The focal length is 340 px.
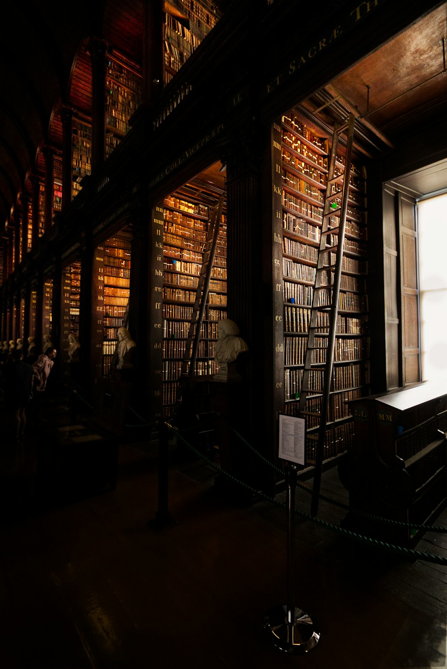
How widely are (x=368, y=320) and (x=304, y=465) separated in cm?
348

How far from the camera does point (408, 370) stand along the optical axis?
4922 mm

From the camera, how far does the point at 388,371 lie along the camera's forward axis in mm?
4566

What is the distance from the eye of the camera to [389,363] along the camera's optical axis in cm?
461

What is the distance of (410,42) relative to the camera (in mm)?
3354

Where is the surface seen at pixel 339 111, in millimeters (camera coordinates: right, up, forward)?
(1347, 2601, 3984)

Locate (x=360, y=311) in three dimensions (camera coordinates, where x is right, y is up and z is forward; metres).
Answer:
(1.88, 0.32, 4.70)

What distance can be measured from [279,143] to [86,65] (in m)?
7.11

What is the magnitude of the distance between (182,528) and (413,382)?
13.2 feet

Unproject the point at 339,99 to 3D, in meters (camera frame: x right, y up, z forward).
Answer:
(1.29, 2.63, 3.81)

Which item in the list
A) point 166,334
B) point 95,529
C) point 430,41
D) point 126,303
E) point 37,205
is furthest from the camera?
point 37,205

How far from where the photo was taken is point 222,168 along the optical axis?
11.9 feet

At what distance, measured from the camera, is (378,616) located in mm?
1742

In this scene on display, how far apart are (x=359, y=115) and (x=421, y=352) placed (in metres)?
3.39

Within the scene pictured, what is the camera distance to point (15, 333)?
13836 mm

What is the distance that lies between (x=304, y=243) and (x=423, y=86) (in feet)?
7.18

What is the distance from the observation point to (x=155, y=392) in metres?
5.07

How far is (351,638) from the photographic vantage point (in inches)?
63.0

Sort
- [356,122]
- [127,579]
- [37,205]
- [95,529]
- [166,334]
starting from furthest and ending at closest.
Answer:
[37,205] → [166,334] → [356,122] → [95,529] → [127,579]

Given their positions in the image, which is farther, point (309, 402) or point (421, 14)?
point (309, 402)

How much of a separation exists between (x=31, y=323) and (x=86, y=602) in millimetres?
11763

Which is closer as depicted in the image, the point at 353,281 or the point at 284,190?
the point at 284,190
